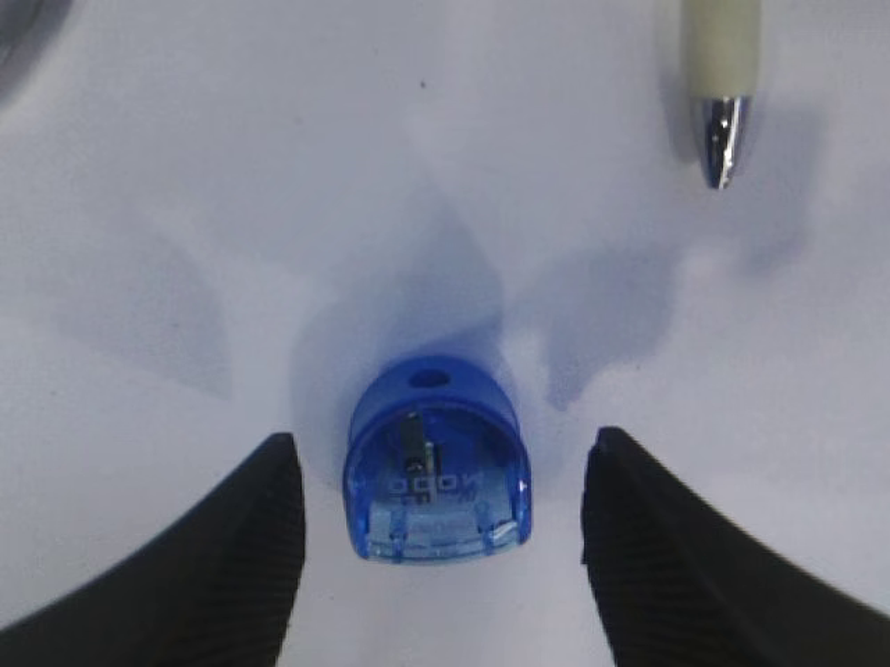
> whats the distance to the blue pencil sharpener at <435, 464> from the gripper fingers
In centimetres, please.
0.7 centimeters
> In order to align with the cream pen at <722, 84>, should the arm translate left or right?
Right
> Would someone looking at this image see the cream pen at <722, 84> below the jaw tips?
No
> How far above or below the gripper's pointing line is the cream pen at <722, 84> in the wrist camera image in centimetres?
Up 6.0 centimeters
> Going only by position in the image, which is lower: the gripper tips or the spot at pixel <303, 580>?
The spot at pixel <303, 580>
